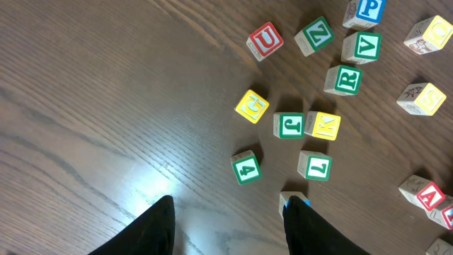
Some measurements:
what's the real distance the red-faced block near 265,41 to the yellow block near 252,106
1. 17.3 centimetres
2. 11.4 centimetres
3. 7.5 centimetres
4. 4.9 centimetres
3
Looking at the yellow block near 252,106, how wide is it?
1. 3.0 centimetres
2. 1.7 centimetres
1
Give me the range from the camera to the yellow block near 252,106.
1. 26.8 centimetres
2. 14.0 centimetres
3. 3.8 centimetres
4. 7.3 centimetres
1
